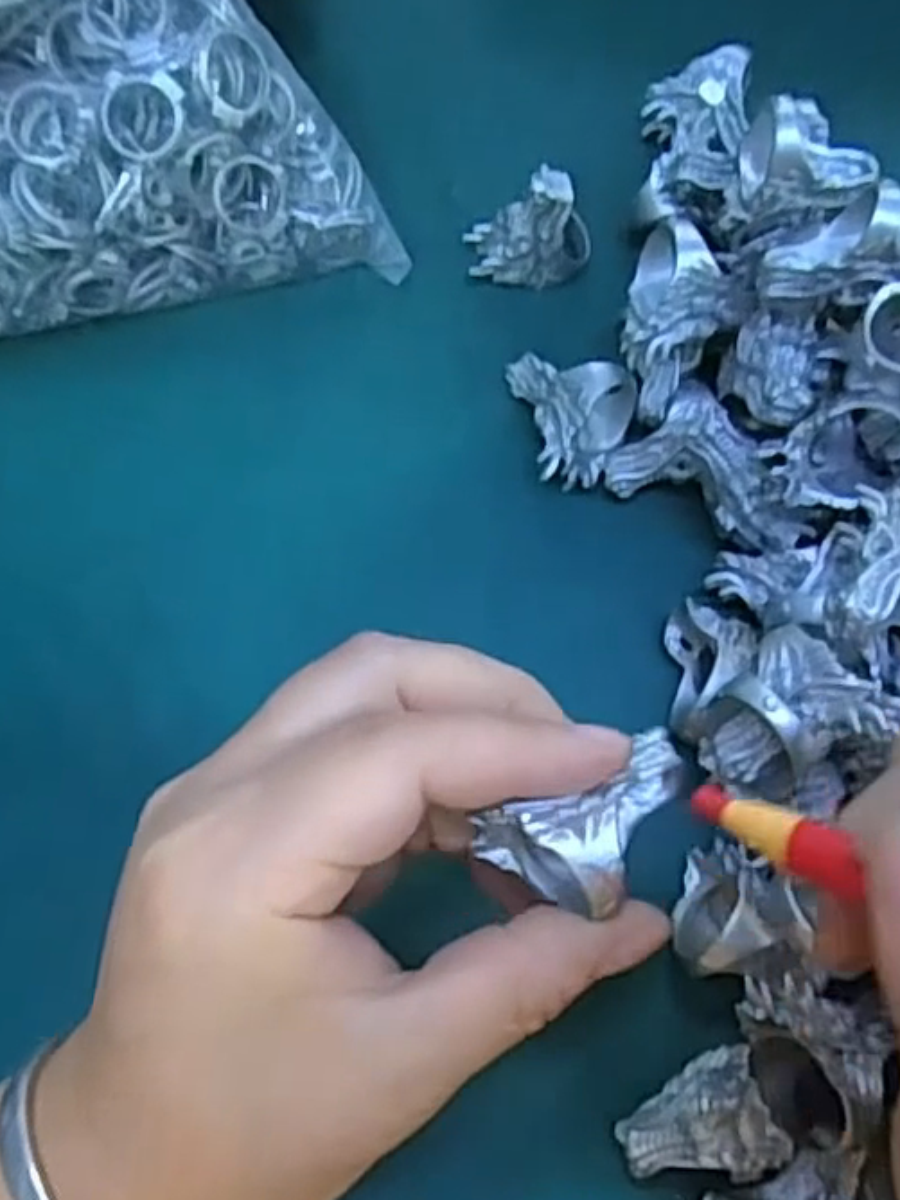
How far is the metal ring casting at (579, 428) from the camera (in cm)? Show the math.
Endpoints: (585, 362), (584, 488)
Real size ≈ 3.5 cm
Size in the image = √((585 - 584)² + (488 - 362)²) = 126 px
Focal length ≈ 1080 px
Depth = focal length · real size / size in the image = 1080 · 3.5 / 126 = 30.0 cm
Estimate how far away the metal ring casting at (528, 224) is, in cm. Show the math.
Endpoints: (462, 237), (590, 237)
Real size ≈ 3.6 cm
Size in the image = 590 - 462 = 128 px
Depth = focal length · real size / size in the image = 1080 · 3.6 / 128 = 30.4 cm
